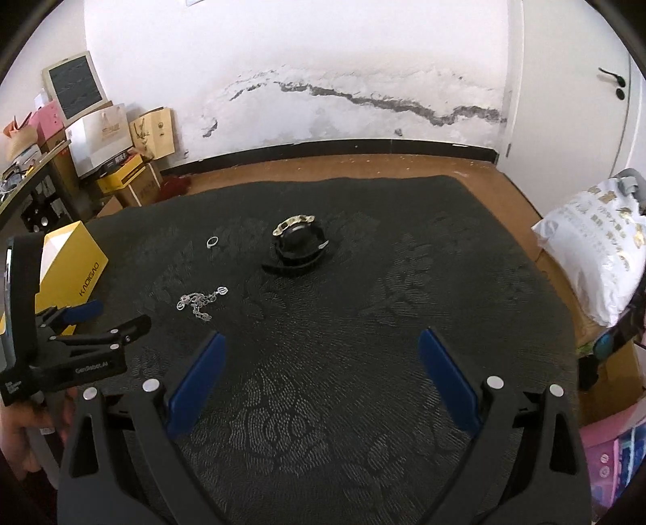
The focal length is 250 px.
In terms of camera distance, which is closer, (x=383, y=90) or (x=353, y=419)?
(x=353, y=419)

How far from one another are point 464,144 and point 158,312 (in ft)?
5.97

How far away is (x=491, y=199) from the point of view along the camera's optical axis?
1099 mm

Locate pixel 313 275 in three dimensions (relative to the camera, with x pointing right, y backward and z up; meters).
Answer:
(-0.013, -0.291, -0.013)

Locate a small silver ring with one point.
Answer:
(212,241)

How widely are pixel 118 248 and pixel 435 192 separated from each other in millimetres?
620

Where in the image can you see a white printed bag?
(594,250)

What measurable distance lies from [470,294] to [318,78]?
1421 millimetres

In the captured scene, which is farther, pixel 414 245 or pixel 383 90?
pixel 383 90

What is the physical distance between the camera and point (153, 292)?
29.1 cm

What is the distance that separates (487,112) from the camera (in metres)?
1.14

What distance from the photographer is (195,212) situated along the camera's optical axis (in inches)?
16.25

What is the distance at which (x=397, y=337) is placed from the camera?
0.753 feet

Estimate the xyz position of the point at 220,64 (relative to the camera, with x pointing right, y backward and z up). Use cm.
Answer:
(-61.5, -100.6, 118.0)

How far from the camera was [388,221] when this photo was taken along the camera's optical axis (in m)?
0.34

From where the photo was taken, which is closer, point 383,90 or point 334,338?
point 334,338

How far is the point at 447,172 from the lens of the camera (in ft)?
4.25

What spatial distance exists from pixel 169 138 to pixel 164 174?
0.39m

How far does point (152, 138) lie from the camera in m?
1.15
